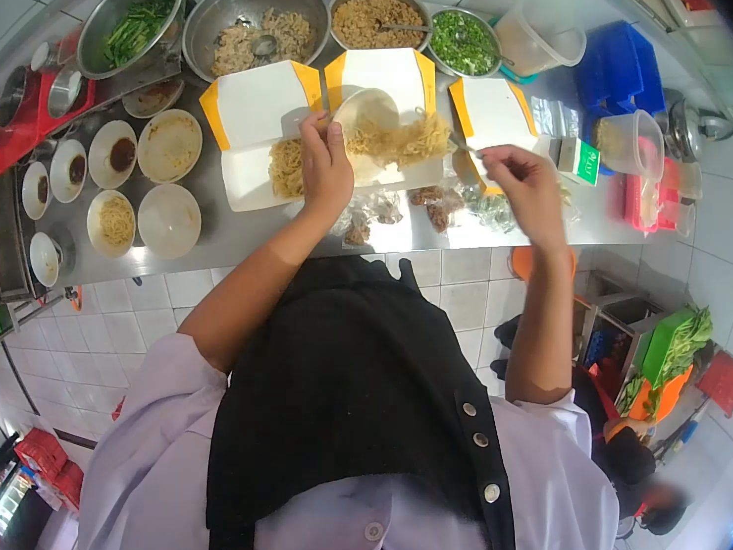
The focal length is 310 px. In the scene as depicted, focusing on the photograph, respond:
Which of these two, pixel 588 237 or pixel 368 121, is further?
pixel 588 237

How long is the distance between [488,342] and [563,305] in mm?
1594

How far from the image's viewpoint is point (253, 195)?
1.834 ft

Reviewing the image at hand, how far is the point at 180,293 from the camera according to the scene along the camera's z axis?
4.705ft

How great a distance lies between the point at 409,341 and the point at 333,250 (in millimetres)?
363

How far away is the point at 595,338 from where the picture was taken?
1.16 m

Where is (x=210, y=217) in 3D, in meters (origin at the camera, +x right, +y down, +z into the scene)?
(-0.329, -0.126, 0.582)

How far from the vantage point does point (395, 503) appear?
0.499 ft

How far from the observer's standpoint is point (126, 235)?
1.724 feet

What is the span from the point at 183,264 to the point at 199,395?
0.46 metres

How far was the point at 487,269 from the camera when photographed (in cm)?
161.1

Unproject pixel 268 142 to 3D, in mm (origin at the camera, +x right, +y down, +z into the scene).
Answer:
(-188, -262, 537)

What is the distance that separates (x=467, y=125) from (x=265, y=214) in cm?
45.9

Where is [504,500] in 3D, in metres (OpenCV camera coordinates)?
(0.106, 0.162, 0.161)

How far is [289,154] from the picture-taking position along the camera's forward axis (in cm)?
53.5

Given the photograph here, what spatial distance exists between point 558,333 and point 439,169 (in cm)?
37.9

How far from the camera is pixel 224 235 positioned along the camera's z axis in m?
0.59

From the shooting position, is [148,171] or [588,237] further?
[588,237]

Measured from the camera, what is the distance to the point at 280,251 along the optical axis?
40.3 cm

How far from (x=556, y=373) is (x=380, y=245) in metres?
0.43
